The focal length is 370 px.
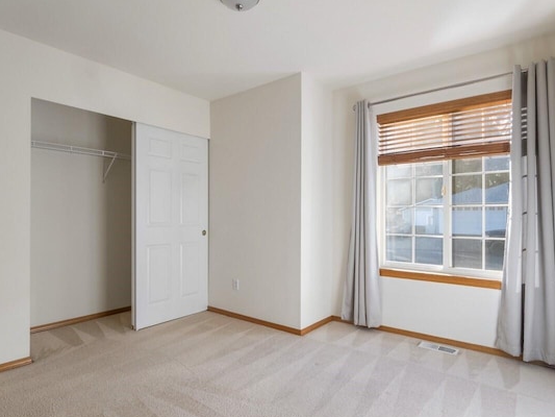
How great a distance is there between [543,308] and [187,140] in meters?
3.48

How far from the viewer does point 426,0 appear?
228 cm

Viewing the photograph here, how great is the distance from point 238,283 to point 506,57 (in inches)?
124

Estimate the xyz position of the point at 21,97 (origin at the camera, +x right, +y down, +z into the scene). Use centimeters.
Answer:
(-191, -83, 264)

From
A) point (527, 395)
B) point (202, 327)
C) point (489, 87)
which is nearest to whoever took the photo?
point (527, 395)

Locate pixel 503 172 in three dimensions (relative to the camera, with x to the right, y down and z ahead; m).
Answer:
(1.84, -0.30, 3.05)

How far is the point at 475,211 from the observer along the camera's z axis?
3185mm

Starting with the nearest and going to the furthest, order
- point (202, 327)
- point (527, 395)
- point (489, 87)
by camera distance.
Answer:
point (527, 395) → point (489, 87) → point (202, 327)

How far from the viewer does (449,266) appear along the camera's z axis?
332cm

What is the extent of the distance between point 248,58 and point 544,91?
7.37ft

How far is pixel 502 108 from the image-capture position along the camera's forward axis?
2.97 metres

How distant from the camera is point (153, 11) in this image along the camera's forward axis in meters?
2.35

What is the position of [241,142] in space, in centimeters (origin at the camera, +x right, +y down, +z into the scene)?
(-40, -71, 391)

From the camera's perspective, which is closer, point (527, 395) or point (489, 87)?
point (527, 395)

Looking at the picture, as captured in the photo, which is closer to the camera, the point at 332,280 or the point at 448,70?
the point at 448,70

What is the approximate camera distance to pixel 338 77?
3.56 metres

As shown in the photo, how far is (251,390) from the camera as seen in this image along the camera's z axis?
2.38m

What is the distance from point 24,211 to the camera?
2.68m

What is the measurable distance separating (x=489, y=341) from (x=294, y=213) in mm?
1896

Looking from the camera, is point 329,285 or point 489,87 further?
point 329,285

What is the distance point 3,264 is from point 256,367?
1.98m

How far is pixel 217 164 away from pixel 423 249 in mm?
2331

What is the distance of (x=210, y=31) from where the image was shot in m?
2.63
